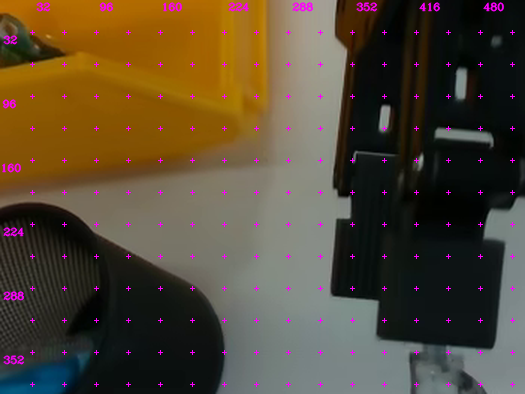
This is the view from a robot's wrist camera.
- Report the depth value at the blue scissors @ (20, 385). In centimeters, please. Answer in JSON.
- {"answer_cm": 29.5}
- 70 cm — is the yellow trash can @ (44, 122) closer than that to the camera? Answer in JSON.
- {"answer": true}
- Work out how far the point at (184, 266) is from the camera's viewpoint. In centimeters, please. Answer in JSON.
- {"answer_cm": 42.0}
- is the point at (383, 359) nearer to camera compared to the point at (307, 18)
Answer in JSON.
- {"answer": true}
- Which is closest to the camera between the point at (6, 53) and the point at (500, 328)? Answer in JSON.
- {"answer": "point at (500, 328)"}
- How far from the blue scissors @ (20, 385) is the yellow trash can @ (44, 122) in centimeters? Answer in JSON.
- {"answer_cm": 12.4}
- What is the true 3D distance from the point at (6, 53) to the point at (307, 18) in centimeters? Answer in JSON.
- {"answer_cm": 14.8}
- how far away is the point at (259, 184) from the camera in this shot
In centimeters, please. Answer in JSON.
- {"answer_cm": 42.0}
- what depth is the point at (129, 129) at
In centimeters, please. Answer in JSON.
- {"answer_cm": 38.9}
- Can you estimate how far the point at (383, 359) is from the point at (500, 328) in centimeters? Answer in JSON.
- {"answer_cm": 4.8}
